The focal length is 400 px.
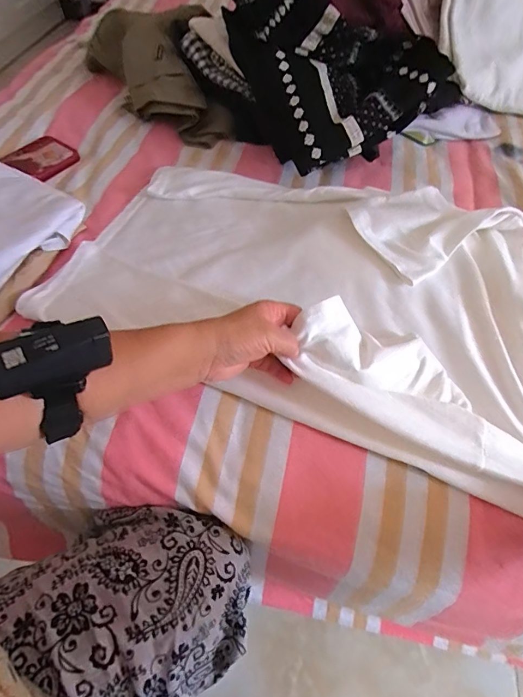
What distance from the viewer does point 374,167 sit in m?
0.627

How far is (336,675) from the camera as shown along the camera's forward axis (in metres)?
0.669

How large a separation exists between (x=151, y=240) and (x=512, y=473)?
47.6 cm

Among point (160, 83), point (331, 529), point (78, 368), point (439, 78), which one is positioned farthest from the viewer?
point (160, 83)

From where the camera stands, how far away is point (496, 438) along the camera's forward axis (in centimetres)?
37.1

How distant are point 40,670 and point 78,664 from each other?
0.028m

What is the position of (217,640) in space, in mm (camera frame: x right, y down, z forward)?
(-39, 263, 376)

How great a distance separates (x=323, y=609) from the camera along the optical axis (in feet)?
1.877

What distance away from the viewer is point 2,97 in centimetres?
69.2

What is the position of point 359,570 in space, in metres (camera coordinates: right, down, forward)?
(0.089, 0.200, 0.370)

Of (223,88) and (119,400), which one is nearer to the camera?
(119,400)

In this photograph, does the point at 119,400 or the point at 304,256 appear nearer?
the point at 119,400

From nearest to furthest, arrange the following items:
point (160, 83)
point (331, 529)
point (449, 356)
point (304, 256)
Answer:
point (331, 529)
point (449, 356)
point (304, 256)
point (160, 83)

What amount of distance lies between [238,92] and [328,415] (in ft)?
1.758

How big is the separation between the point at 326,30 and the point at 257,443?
0.567 metres

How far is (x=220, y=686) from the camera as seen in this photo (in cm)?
65.8

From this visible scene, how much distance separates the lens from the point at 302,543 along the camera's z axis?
0.371 meters

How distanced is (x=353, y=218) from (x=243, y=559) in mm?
396

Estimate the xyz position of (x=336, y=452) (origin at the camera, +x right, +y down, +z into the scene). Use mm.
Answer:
(71, 98, 385)

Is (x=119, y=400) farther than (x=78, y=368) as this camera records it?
Yes

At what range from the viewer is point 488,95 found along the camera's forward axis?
0.675 metres

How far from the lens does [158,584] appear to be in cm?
35.2

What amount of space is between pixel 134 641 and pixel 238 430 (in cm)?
18.6
